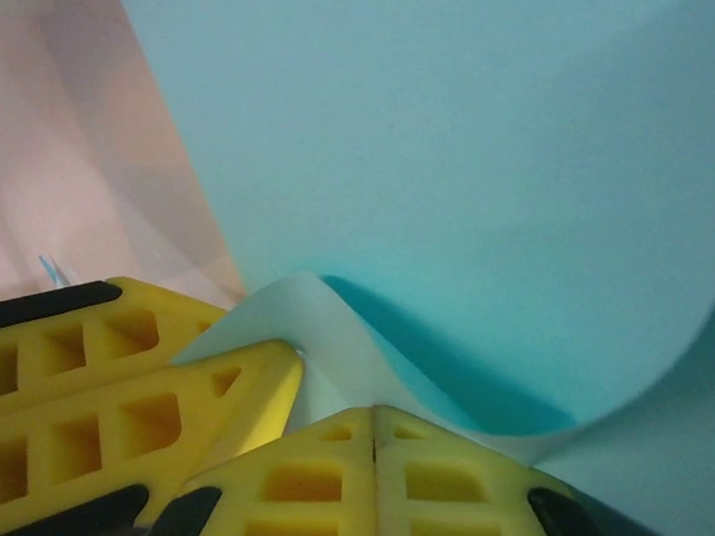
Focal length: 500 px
Need to know the nearer one: pixel (132, 366) or pixel (479, 493).
=> pixel (479, 493)
Is pixel (90, 255) more than 0.5 metres from where the picture was taken? (yes/no)
=> No.
Tell me the distance from the viewpoint to pixel (59, 381). Use m. Digits only.
=> 0.091
How far into the scene is pixel (330, 198), counting from the camera (m)? Digits only.
=> 0.080
What's the range from the camera to pixel (412, 393) (m)? Digits only.
=> 0.083
